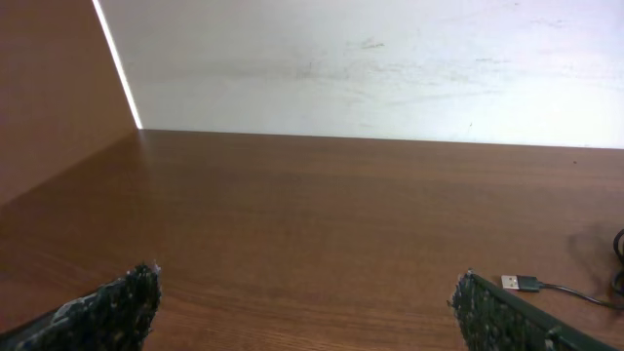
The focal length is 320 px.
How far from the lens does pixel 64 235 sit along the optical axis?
0.392 metres

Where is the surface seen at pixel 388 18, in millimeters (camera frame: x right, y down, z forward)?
(125, -261, 520)

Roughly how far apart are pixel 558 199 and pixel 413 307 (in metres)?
0.286

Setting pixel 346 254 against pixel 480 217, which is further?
pixel 480 217

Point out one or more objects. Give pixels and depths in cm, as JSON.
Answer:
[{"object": "side panel", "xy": [49, 89], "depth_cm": 53.3}, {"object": "USB plug", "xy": [519, 284], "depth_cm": 29.8}]

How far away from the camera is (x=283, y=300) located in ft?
0.968

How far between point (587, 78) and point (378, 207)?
0.410 meters

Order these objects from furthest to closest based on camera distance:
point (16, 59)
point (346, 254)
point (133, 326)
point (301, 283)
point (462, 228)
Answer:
point (16, 59)
point (462, 228)
point (346, 254)
point (301, 283)
point (133, 326)

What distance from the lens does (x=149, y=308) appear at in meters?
0.091

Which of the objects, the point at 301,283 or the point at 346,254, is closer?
the point at 301,283

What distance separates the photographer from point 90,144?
0.612m

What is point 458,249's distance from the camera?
34.5 cm

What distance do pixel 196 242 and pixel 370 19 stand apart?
0.440 metres

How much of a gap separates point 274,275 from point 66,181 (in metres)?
0.424

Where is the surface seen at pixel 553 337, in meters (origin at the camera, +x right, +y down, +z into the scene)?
(0.047, 0.032, 0.062)

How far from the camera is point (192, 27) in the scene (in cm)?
59.9

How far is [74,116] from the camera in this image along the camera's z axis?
57.9 cm

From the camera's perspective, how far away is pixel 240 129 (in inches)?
27.03
